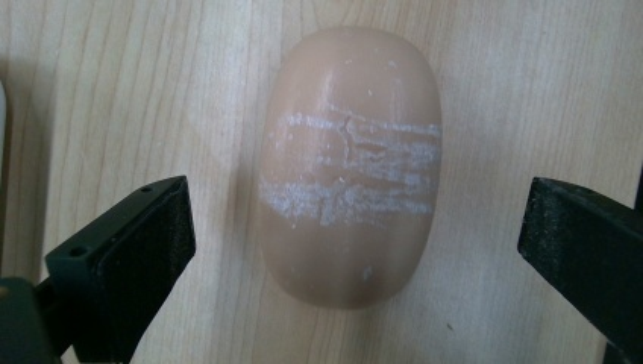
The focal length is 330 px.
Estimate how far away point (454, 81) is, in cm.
12.1
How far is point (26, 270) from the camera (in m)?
0.12
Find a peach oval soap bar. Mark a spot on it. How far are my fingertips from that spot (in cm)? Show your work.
Where the fingertips would meet: at (351, 200), depth ≈ 11.2 cm
Peach oval soap bar: at (349, 170), depth ≈ 9.4 cm
Forward = object depth − fingertip depth = 9.4 − 11.2 = -1.8 cm
Right of the fingertips ≈ -0.2 cm
Down from the fingertips ≈ -1.0 cm
Straight-line distance = √(forward² + right² + down²) = √((-1.8)² + (-0.2)² + (-1.0)²) = 2.1 cm
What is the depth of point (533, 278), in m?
0.13
